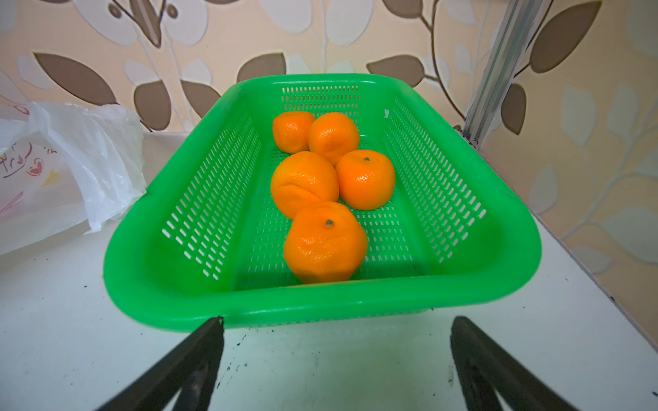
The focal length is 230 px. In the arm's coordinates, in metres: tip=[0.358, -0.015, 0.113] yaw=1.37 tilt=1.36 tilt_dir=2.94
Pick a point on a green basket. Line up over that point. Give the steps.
Green basket: at (195, 263)
Spot straight below the gripper: (335, 404)
Error right in the image: about -0.111 m
Error up in the image: about 0.069 m
Image right, in the arm's axes = (cos(yaw), sin(yaw)) = (cos(1.37), sin(1.37)) = (0.199, 0.980)
Image up, in the arm's axes = (-sin(yaw), cos(yaw)) = (-0.980, 0.199)
Move = error right * image right + error up * image up = -0.111 * (0.199, 0.980) + 0.069 * (-0.980, 0.199) = (-0.090, -0.095) m
New position = tip + move = (0.358, -0.015) + (-0.090, -0.095) = (0.268, -0.110) m
Length of the move = sqrt((-0.090)^2 + (-0.095)^2) = 0.131 m
Already lined up (within 0.02 m)? 0.131 >= 0.02, so no
